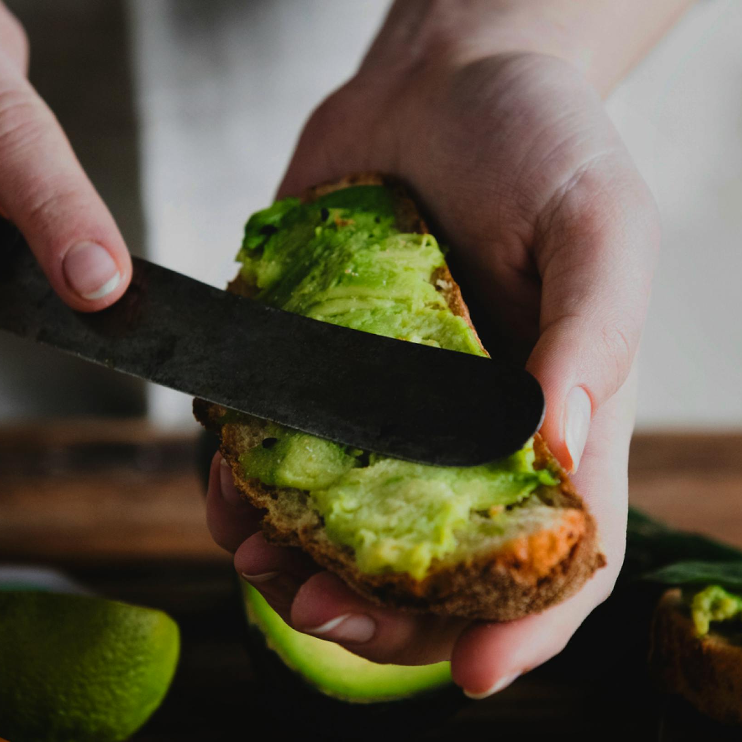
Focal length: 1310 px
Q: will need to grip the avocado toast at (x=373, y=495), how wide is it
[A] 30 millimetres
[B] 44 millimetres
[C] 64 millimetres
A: [C]
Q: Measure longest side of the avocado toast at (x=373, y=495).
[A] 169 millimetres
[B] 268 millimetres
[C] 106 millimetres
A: [C]
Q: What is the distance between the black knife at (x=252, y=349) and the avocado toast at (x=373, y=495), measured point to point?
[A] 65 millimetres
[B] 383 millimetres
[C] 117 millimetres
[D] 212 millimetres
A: [A]
